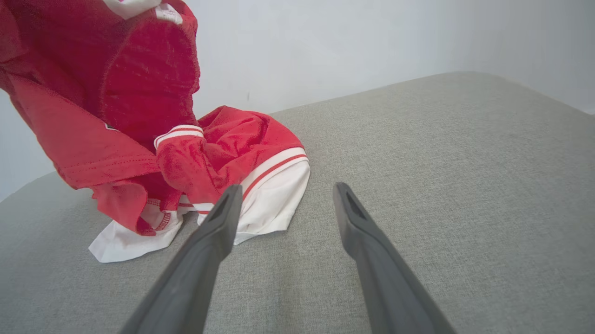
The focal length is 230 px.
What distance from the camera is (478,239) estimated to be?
16.1 centimetres

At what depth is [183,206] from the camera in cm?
23.2

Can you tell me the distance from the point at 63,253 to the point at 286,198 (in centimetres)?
26.3

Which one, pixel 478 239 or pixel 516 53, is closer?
pixel 478 239

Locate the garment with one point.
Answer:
(93, 130)

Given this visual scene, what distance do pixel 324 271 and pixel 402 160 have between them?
0.14 metres

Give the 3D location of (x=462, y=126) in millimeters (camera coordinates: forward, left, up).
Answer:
(258, -190, 67)

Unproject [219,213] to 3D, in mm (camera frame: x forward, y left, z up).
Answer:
(89, 31, -11)

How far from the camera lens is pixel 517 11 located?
1.501 ft

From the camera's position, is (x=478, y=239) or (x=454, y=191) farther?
(x=454, y=191)

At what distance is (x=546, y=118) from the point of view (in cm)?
24.5

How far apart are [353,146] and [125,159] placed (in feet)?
0.73

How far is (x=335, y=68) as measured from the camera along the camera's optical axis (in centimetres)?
54.2

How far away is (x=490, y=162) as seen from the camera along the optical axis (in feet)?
0.69

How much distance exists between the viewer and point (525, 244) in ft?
0.50

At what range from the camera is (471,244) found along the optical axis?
0.525 ft

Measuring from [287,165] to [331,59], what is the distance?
41.7 cm

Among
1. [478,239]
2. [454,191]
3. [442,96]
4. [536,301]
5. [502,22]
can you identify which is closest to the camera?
[536,301]
